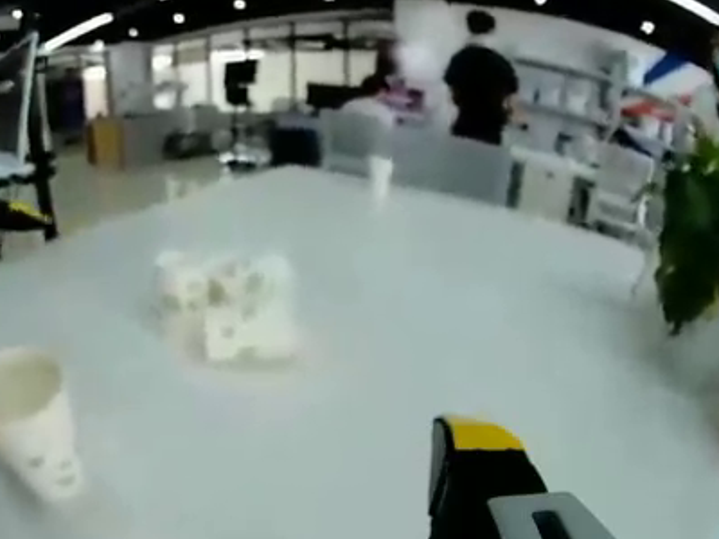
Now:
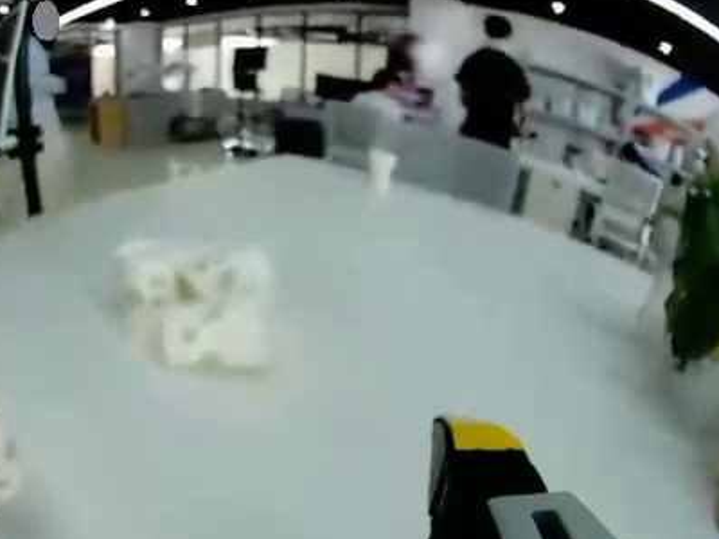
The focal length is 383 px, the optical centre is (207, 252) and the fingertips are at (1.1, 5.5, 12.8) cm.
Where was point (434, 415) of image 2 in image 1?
[435, 415]
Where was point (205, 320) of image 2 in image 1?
[243, 317]
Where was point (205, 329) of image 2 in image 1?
[242, 326]
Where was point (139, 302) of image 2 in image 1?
[176, 307]
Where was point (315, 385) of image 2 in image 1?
[340, 372]
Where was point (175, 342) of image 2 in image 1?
[215, 339]
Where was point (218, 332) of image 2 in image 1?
[253, 328]
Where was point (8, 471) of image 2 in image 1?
[73, 468]
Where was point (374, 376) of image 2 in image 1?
[391, 364]
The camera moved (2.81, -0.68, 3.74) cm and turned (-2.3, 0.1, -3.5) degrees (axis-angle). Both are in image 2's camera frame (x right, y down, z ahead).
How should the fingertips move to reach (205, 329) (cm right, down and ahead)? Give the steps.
Same point in image 1: (242, 326)
Lens distortion: small
Corrected for the turn = (242, 326) rotated by (2.3, -0.1, 3.5) degrees = (237, 312)
Disparity in x = 237 - 205 = 32 px
Pixels from centre = 237 - 207 = 30 px
Depth = (focal length * move right - pixels from centre * move ahead) / disparity = (383 * 2.81 - 30 * 3.74) / 32 = (1076.23 - 112.2) / 32 = 964.03 / 32 = 30.1 cm
Right of the camera = (x - centre x) * depth / focal length = (205 - 207) * 30.1 / 383 = -0.2 cm
Down from the camera = (y - centre y) * depth / focal length = (329 - 252) * 30.1 / 383 = 6.1 cm
From the fingertips = (right, down, depth) - fingertips = (-0.2, 6.1, 30.1) - (1.1, 5.5, 12.8) = (-1.3, 0.6, 17.3) cm
If I closed now, would that point be between the fingertips? no
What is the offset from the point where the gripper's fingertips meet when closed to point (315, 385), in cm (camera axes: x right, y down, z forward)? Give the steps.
Same point in image 1: (340, 372)
Lens distortion: small
Corrected for the turn = (340, 372) rotated by (2.3, -0.1, 3.5) degrees = (331, 363)
Disparity in y = 363 - 385 = -22 px
Pixels from centre = 363 - 252 = 111 px
Depth = (focal length * move down - pixels from centre * move ahead) / disparity = (383 * (-0.68) - 111 * 3.74) / (-22) = (-260.44 - 415.14) / (-22) = -675.58 / (-22) = 30.7 cm
Right of the camera ~ 9.3 cm
Down from the camera ~ 11.5 cm
From the fingertips = (right, down, depth) - fingertips = (9.3, 11.5, 30.7) - (1.1, 5.5, 12.8) = (8.2, 6.0, 17.9) cm
If I closed now, would that point be between the fingertips? no
